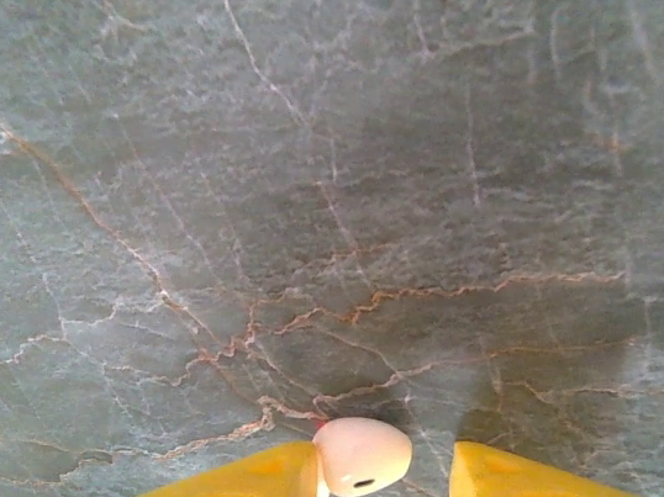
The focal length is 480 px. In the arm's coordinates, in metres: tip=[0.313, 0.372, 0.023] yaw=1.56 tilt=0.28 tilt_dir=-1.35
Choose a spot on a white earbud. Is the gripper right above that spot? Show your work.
White earbud: at (361, 455)
Where the gripper would land: (384, 462)
Gap right in the image ≈ -0.004 m
Gap up in the image ≈ 0.006 m
Image right, in the arm's axes = (cos(yaw), sin(yaw)) = (cos(1.56), sin(1.56)) = (0.011, 1.000)
Image up, in the arm's axes = (-sin(yaw), cos(yaw)) = (-1.000, 0.011)
Move = gap right × image right + gap up × image up = -0.004 × (0.011, 1.000) + 0.006 × (-1.000, 0.011) = (-0.006, -0.004) m
Target = tip + move = (0.313, 0.372) + (-0.006, -0.004) = (0.307, 0.368) m
Distance to move = √((-0.006)² + (-0.004)²) = 0.007 m
Lined up (within 0.02 m)? 0.007 < 0.02, so yes
